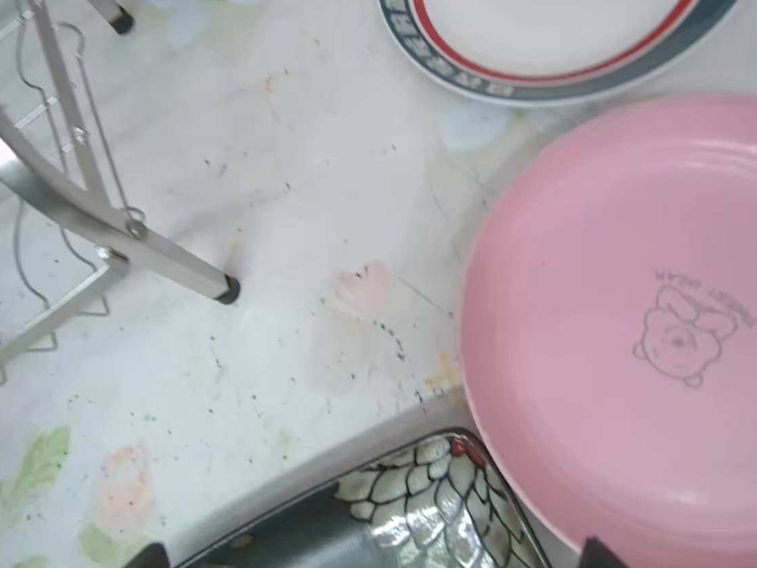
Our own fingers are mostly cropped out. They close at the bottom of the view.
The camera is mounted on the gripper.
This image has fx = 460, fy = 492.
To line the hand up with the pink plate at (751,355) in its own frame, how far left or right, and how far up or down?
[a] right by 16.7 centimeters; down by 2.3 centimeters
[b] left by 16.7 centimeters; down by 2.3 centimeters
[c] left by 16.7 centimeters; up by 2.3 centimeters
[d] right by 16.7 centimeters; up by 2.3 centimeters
[a]
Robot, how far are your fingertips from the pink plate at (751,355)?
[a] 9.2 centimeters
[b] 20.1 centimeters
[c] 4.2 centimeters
[b]
